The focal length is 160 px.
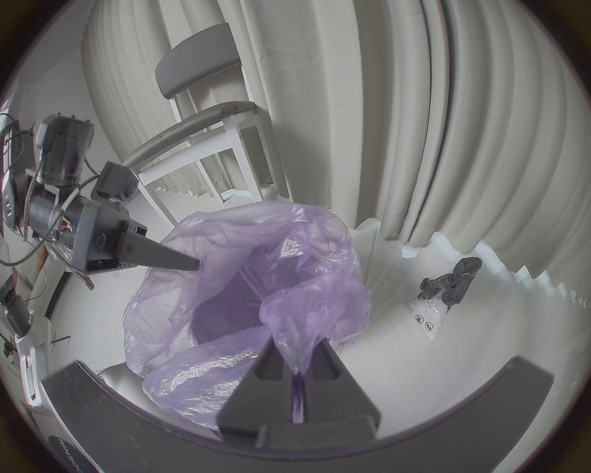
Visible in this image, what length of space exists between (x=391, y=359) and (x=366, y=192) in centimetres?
44.7

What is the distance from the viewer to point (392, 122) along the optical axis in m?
0.30

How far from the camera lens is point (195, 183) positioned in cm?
92.1

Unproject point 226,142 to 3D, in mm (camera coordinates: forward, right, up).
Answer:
(308, -154, 210)

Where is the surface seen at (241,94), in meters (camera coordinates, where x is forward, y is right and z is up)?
(0.508, -0.226, 0.594)

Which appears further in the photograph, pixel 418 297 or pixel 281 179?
pixel 281 179

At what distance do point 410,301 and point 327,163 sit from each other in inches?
18.80

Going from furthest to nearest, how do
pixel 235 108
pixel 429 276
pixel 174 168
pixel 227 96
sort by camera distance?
pixel 227 96, pixel 429 276, pixel 174 168, pixel 235 108

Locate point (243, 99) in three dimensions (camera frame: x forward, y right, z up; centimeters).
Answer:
(52.4, -21.9, 58.0)

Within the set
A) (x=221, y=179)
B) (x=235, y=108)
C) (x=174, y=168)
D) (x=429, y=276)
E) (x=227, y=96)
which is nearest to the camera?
(x=235, y=108)

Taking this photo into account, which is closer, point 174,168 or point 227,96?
point 174,168

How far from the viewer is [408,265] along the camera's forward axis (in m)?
0.42

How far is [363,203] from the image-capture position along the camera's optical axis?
45.8 cm

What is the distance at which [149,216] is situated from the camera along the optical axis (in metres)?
1.01

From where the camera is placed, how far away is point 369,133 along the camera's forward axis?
12.14 inches

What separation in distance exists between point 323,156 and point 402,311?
49.8 cm

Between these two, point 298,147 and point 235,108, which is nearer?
point 235,108

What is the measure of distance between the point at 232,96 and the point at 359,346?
3.172 ft

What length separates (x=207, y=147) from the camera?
1.000 feet

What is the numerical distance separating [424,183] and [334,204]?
0.33 metres

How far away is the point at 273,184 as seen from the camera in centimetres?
85.6

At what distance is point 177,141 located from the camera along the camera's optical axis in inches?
10.47

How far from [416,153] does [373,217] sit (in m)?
0.30
